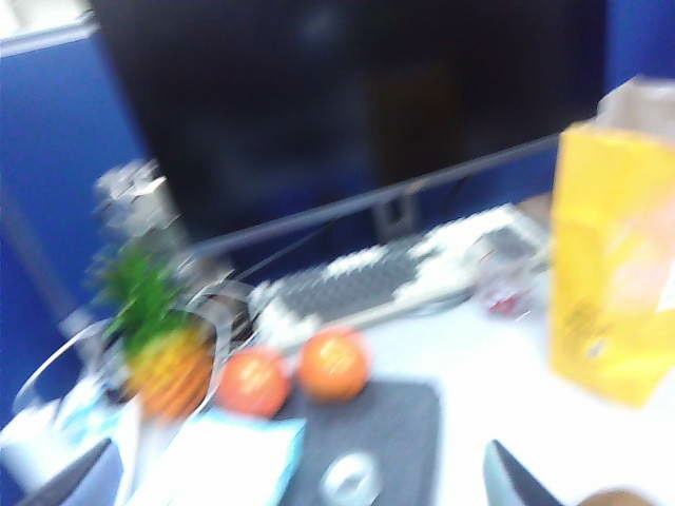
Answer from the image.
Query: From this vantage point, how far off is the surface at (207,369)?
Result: 57cm
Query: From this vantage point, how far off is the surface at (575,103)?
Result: 66cm
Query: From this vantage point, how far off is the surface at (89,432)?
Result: 55cm
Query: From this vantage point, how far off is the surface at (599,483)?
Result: 41cm
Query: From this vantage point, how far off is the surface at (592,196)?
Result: 39cm
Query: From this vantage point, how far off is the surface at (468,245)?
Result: 72cm
